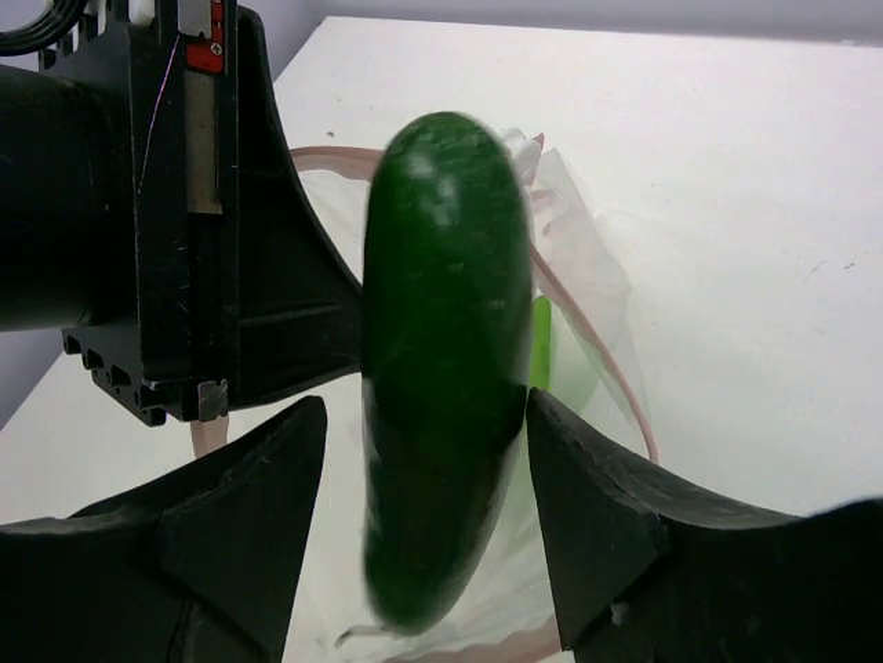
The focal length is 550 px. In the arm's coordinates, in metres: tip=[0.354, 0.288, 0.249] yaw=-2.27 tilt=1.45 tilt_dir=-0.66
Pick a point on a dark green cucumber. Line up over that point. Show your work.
Dark green cucumber: pixel (446, 283)
Going straight down, the gripper lands at: (425, 405)
Offset right in the image: about 0.019 m
Offset up in the image: about 0.010 m
Image right, in the arm's axes = (cos(yaw), sin(yaw)) = (cos(-2.27), sin(-2.27)) = (-0.644, -0.765)
Image up, in the arm's axes = (-sin(yaw), cos(yaw)) = (0.765, -0.644)
Move = offset right * image right + offset up * image up = 0.019 * (-0.644, -0.765) + 0.010 * (0.765, -0.644) = (-0.005, -0.021) m
Target = tip + move = (0.354, 0.288) + (-0.005, -0.021) = (0.349, 0.267) m
Distance to move = sqrt((-0.005)^2 + (-0.021)^2) = 0.022 m
Lined up already (within 0.02 m)? 0.022 >= 0.02, so no
